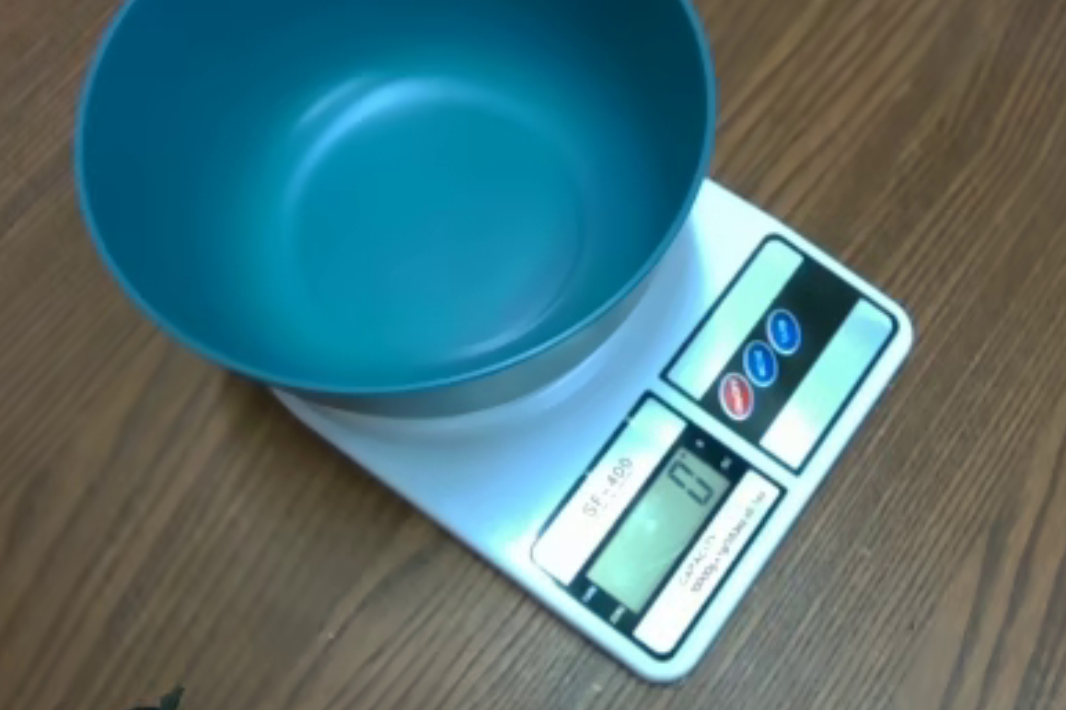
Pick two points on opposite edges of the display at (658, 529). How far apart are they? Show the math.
Physical size ≈ 5.1 cm
Edges: (612, 594), (705, 464)
Size in the image = √((705 − 612)² + (594 − 464)²) = 160 px
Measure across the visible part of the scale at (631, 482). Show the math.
Physical size ≈ 15.2 cm
Edges: (474, 547), (734, 193)
Size in the image = √((734 − 474)² + (547 − 193)²) = 439 px
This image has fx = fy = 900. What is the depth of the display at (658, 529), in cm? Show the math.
Distance from the camera = focal length × physical size ÷ size in the image = 900 × 5.1 ÷ 160 = 28.7 cm
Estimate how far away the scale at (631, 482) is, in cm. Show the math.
Distance from the camera = focal length × physical size ÷ size in the image = 900 × 15.2 ÷ 439 = 31.2 cm
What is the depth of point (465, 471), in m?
0.285
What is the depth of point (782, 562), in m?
0.297
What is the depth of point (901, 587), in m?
0.294
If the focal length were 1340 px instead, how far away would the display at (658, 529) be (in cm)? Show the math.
Distance from the camera = focal length × physical size ÷ size in the image = 1340 × 5.1 ÷ 160 = 42.7 cm
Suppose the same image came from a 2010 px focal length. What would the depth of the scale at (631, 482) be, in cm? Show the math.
Distance from the camera = focal length × physical size ÷ size in the image = 2010 × 15.2 ÷ 439 = 69.6 cm
